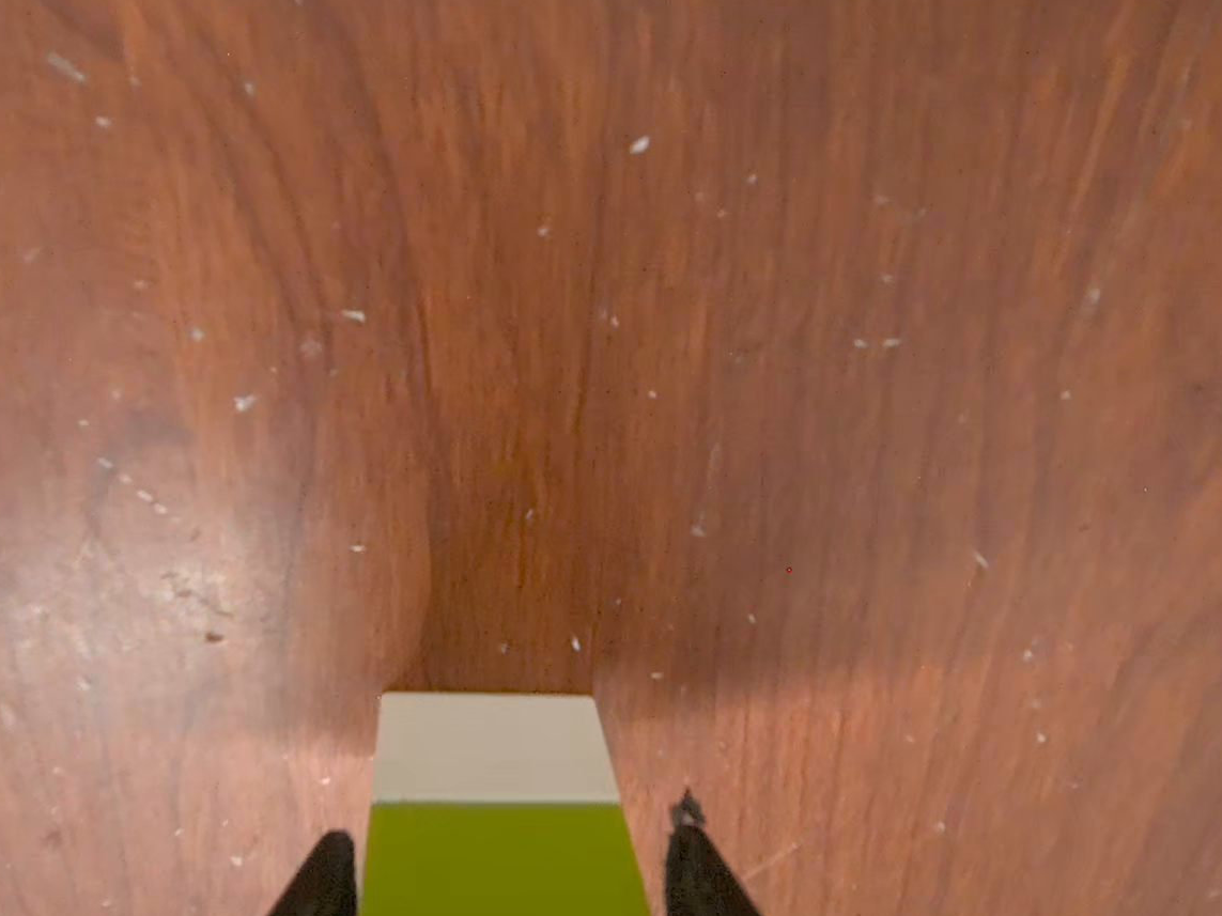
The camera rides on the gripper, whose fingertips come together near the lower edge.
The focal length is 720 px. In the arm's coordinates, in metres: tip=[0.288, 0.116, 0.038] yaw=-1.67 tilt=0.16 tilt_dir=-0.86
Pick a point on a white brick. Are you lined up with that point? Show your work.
White brick: pixel (492, 745)
Spot straight below the gripper: (537, 881)
Gap right in the picture ~ -0.005 m
Gap up in the picture ~ 0.012 m
Picture right, in the arm's axes = (cos(yaw), sin(yaw)) = (cos(-1.67), sin(-1.67)) = (-0.099, -0.995)
Picture up, in the arm's axes = (-sin(yaw), cos(yaw)) = (0.995, -0.099)
Move = gap right * picture right + gap up * picture up = -0.005 * (-0.099, -0.995) + 0.012 * (0.995, -0.099) = (0.012, 0.004) m
New position = tip + move = (0.288, 0.116) + (0.012, 0.004) = (0.300, 0.120) m
Length of the move = sqrt(0.012**2 + 0.004**2) = 0.013 m
Lined up (within 0.02 m)? 0.013 < 0.02, so yes
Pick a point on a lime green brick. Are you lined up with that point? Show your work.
Lime green brick: pixel (503, 879)
Spot straight below the gripper: (537, 881)
Gap right in the picture ~ -0.005 m
Gap up in the picture ~ 0.013 m
Picture right, in the arm's axes = (cos(yaw), sin(yaw)) = (cos(-1.67), sin(-1.67)) = (-0.099, -0.995)
Picture up, in the arm's axes = (-sin(yaw), cos(yaw)) = (0.995, -0.099)
Move = gap right * picture right + gap up * picture up = -0.005 * (-0.099, -0.995) + 0.013 * (0.995, -0.099) = (0.013, 0.004) m
New position = tip + move = (0.288, 0.116) + (0.013, 0.004) = (0.301, 0.120) m
Length of the move = sqrt(0.013**2 + 0.004**2) = 0.014 m
Lined up (within 0.02 m)? 0.014 < 0.02, so yes
